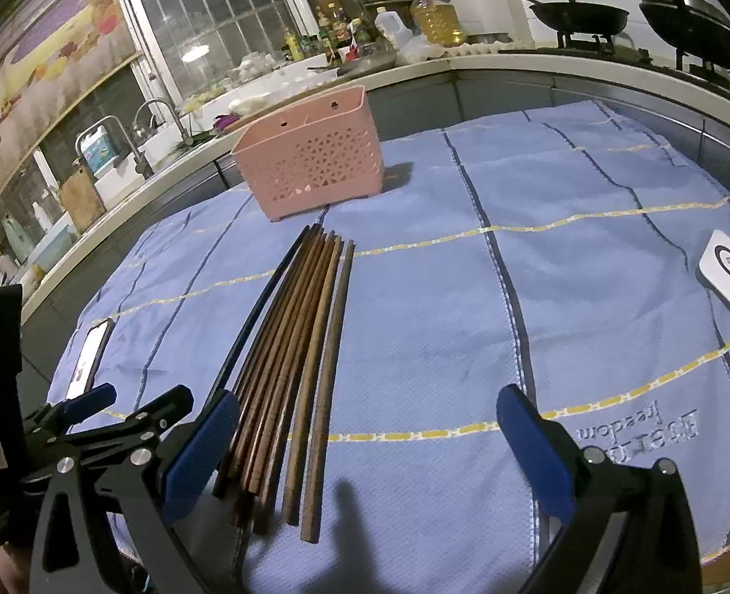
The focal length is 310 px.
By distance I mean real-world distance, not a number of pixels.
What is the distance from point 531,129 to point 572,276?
0.328 m

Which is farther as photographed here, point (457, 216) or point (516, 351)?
point (457, 216)

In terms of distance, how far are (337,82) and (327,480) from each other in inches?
37.13

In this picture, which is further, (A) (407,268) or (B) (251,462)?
(A) (407,268)

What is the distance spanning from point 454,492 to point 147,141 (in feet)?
4.747

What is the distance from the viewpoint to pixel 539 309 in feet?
0.564

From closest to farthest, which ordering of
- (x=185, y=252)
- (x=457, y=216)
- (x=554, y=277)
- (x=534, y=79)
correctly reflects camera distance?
(x=554, y=277) → (x=457, y=216) → (x=185, y=252) → (x=534, y=79)

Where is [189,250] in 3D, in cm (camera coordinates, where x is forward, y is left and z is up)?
(40.6, 26.2, 7.1)

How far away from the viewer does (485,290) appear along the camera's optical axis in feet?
0.648

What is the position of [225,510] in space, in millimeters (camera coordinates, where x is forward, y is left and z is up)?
(140, 85, -128)

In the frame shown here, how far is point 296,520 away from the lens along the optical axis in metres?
0.134

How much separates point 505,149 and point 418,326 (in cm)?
29.8

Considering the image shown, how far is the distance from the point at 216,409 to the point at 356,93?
0.379 m

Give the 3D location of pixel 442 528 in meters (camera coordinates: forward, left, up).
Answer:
(0.112, -0.036, -0.108)

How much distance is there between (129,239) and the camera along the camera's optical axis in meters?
0.676

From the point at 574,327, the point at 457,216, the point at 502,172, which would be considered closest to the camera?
the point at 574,327

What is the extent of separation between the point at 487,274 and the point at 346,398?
0.418ft

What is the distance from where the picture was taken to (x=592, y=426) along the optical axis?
0.117 meters

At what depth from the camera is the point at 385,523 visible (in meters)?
0.123

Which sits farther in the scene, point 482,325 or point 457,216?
point 457,216

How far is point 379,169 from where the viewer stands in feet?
1.064

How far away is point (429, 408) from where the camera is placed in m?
0.159

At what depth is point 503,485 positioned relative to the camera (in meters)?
0.117
